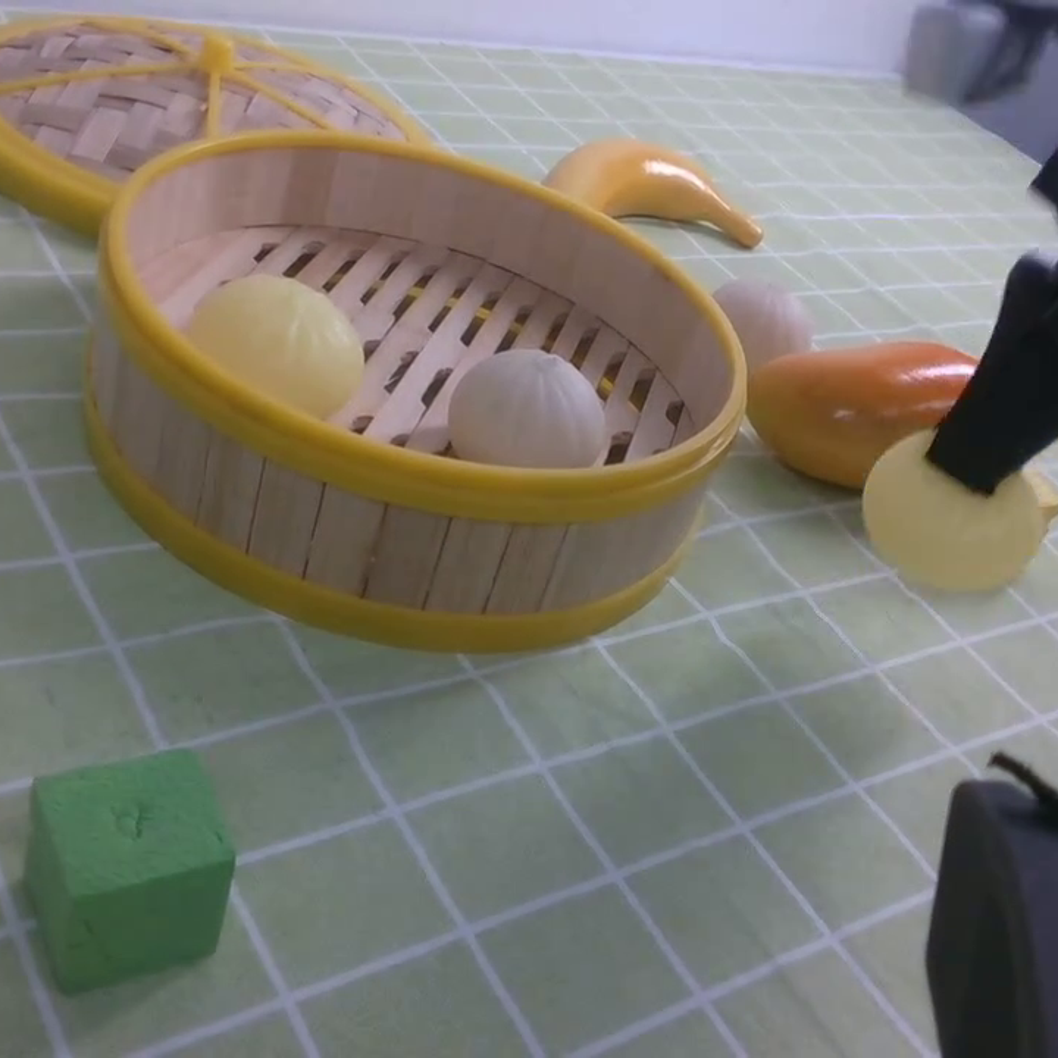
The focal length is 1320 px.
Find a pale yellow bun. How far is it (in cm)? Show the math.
Position in the image: (275, 346)
Endpoints: (203, 297), (360, 381)
Apparent span = sqrt((360 - 203)^2 + (381 - 297)^2) = 178 px
Real span ≈ 5.4 cm
Depth = focal length * real span / apparent span = 1320 * 5.4 / 178 = 40.0 cm
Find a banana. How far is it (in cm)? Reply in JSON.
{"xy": [647, 181], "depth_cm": 68.3}
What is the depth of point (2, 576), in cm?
37.0
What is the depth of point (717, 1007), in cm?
32.8
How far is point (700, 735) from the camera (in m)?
0.40
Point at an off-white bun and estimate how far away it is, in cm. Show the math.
Position in the image: (526, 409)
Endpoints: (451, 401), (606, 414)
Apparent span = sqrt((606 - 451)^2 + (414 - 401)^2) = 156 px
Real span ≈ 4.9 cm
Depth = focal length * real span / apparent span = 1320 * 4.9 / 156 = 41.5 cm
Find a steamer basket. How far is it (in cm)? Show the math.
Position in the image: (346, 531)
Endpoints: (98, 290), (703, 502)
Apparent span = sqrt((703 - 98)^2 + (502 - 290)^2) = 641 px
Real span ≈ 19.5 cm
Depth = focal length * real span / apparent span = 1320 * 19.5 / 641 = 40.2 cm
